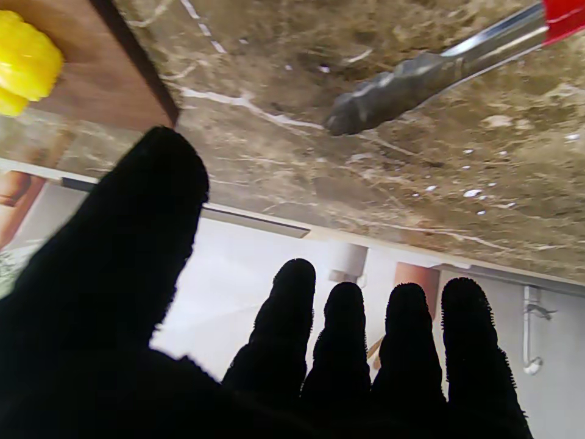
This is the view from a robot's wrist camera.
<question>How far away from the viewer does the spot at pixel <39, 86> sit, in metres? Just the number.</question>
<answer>0.238</answer>
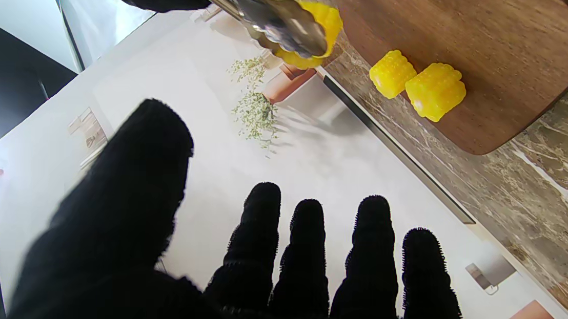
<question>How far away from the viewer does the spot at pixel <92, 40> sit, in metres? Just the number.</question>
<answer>2.395</answer>
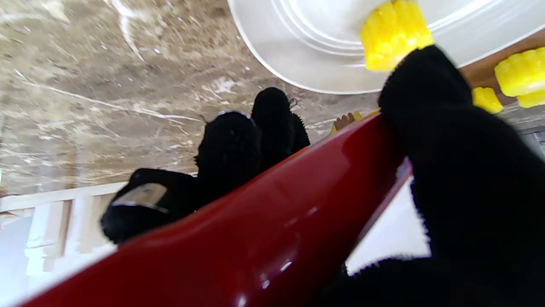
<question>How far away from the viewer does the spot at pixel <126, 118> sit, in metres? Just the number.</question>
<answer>0.287</answer>
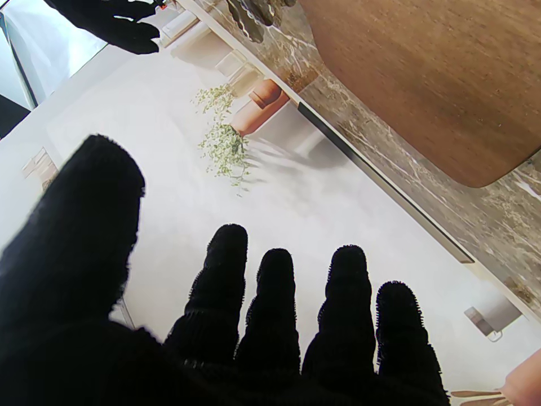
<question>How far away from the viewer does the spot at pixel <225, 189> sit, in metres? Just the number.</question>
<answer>0.771</answer>
